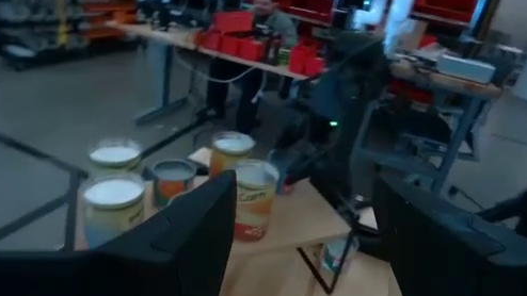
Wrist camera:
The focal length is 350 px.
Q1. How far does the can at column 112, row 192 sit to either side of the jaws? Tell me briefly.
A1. Roughly 20.3 cm left for the can at column 112, row 192.

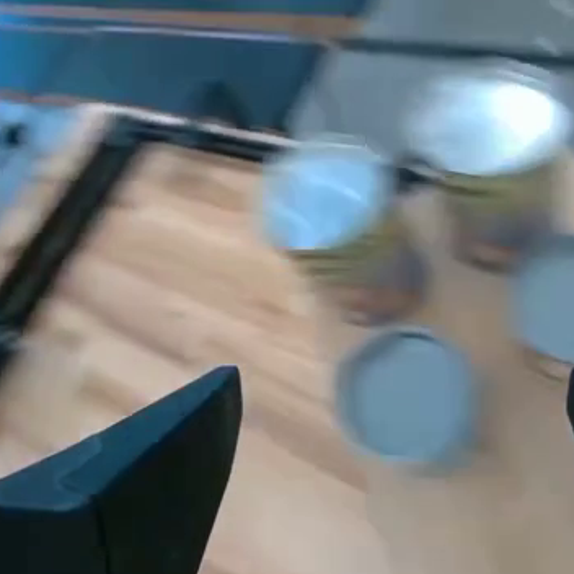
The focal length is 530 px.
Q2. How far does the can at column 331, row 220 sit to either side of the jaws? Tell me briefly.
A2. Roughly 2.6 cm left for the can at column 331, row 220.

